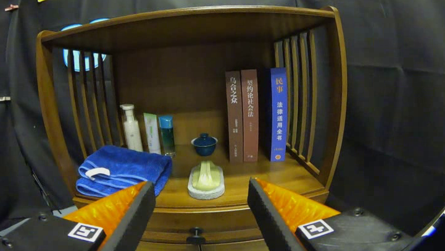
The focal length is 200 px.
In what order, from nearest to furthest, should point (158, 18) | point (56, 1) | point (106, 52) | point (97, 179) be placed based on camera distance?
point (158, 18), point (97, 179), point (106, 52), point (56, 1)

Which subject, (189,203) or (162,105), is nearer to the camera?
(189,203)

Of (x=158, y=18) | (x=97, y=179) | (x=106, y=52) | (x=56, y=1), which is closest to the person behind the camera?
(x=158, y=18)

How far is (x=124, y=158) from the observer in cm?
40.8

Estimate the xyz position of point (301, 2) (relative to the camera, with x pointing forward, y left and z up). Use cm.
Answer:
(86.1, -47.3, 75.5)

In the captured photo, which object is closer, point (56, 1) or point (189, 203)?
point (189, 203)

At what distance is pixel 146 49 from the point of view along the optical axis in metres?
0.540

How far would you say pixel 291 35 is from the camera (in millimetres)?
436

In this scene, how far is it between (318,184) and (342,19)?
0.833 metres

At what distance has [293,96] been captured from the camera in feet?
1.636

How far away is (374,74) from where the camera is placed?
2.052 ft

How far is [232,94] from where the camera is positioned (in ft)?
1.518

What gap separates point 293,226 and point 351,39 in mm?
935

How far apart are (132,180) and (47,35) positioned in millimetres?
355

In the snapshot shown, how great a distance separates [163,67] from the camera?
1.876 ft

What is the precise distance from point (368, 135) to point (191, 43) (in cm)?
80.8

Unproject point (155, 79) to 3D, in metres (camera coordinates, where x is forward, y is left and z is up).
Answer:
(0.581, 0.206, 0.159)

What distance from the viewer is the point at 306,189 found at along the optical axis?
368 millimetres

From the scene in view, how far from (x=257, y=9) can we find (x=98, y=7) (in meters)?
0.965

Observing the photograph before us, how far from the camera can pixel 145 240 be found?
338 millimetres

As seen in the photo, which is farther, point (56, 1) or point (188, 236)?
point (56, 1)

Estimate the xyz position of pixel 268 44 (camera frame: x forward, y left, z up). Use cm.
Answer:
(58.5, -15.4, 28.7)

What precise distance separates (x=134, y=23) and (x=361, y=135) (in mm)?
921
